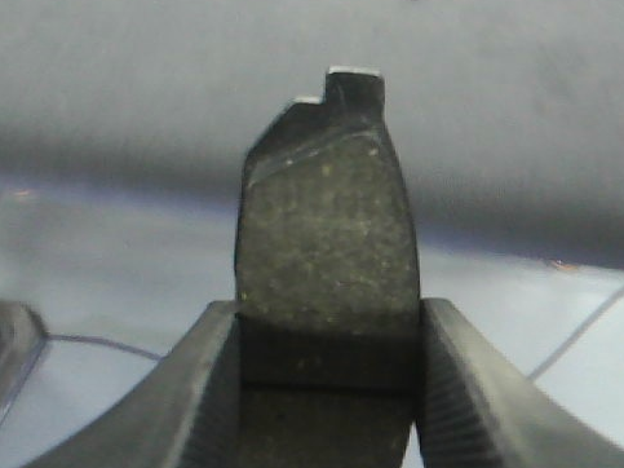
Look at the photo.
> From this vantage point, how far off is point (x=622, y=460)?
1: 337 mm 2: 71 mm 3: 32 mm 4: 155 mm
2: 71 mm
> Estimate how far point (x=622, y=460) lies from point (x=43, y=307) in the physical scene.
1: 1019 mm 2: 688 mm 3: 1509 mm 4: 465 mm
3: 1509 mm
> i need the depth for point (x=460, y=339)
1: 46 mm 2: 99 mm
2: 99 mm
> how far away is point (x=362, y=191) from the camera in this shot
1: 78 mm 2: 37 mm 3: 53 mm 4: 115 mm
4: 115 mm
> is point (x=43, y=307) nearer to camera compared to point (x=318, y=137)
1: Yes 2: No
2: No
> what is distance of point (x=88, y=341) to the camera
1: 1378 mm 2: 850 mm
1: 1378 mm
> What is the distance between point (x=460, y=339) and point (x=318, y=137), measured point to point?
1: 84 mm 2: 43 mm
2: 43 mm
